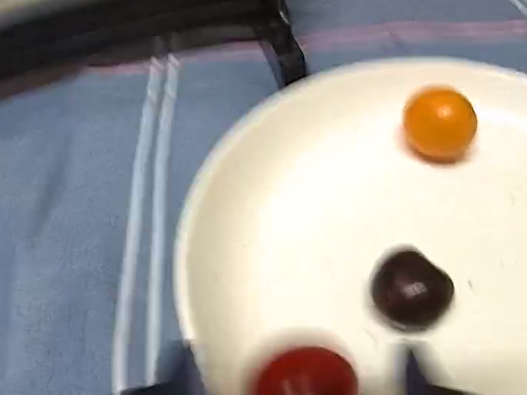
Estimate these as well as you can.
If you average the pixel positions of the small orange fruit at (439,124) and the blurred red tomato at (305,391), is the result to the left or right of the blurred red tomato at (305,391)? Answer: Right
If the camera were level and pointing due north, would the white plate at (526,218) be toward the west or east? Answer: East
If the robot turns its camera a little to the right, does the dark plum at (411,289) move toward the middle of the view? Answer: Yes
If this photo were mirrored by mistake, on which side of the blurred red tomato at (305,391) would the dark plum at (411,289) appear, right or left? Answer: Left
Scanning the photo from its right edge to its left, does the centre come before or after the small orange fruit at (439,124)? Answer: After
